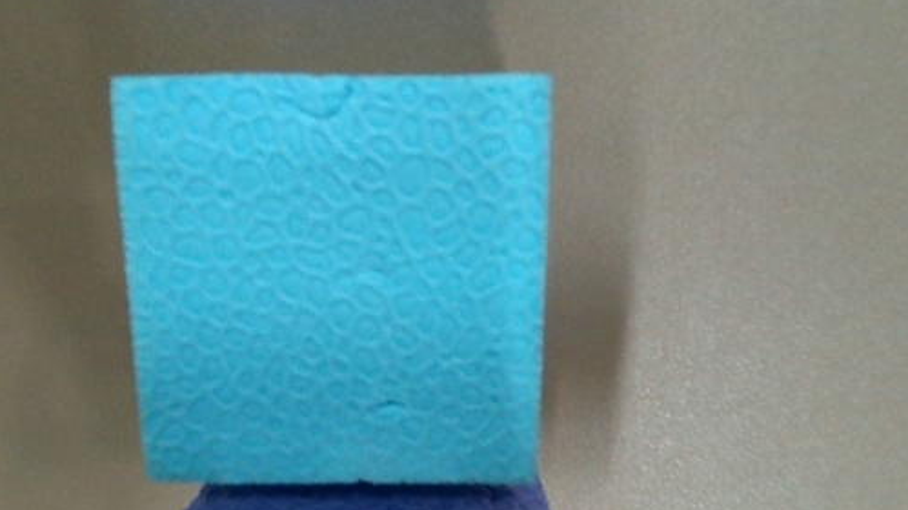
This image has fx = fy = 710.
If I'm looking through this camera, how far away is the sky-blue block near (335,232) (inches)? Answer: 4in
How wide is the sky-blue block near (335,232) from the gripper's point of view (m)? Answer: 0.06m
